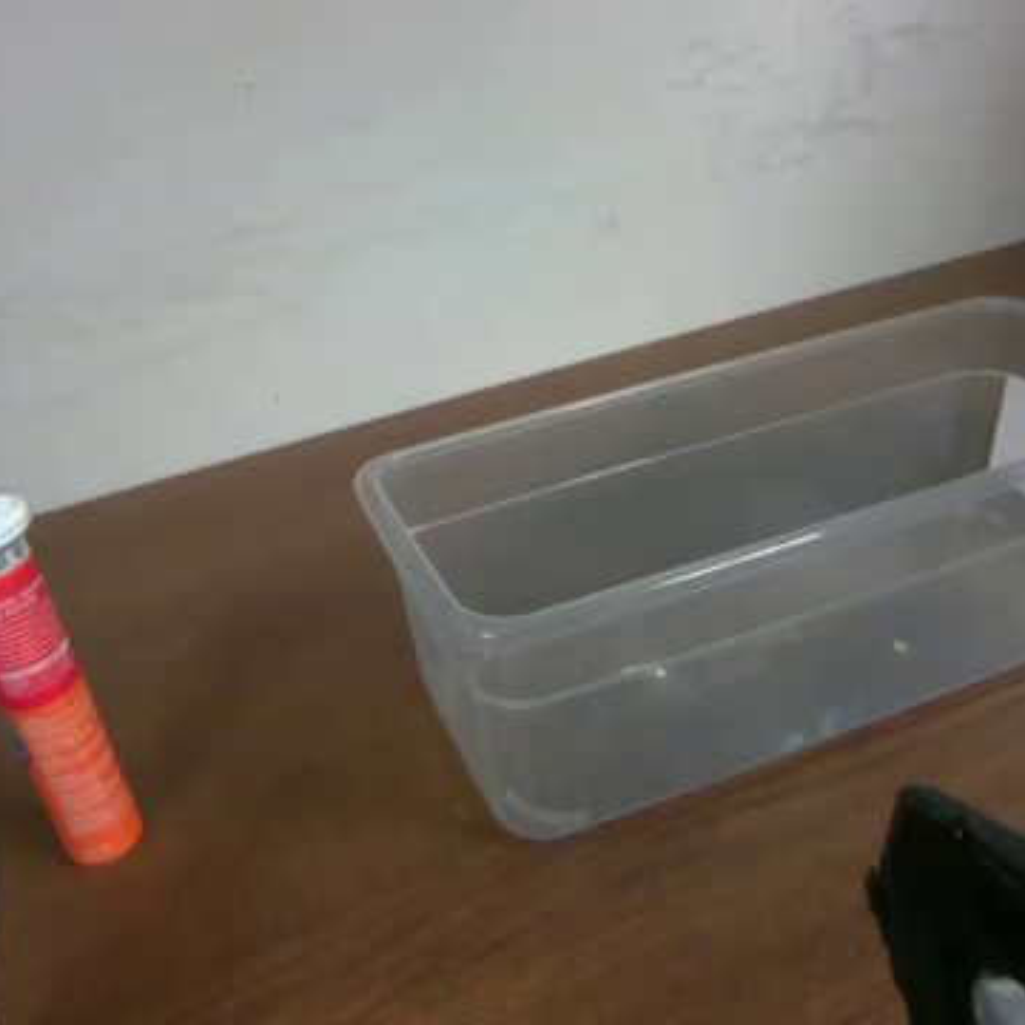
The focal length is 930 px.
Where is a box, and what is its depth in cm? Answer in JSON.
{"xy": [727, 556], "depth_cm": 28.0}
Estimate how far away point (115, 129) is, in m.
0.55
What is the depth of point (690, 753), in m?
0.31
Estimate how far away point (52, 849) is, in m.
0.34
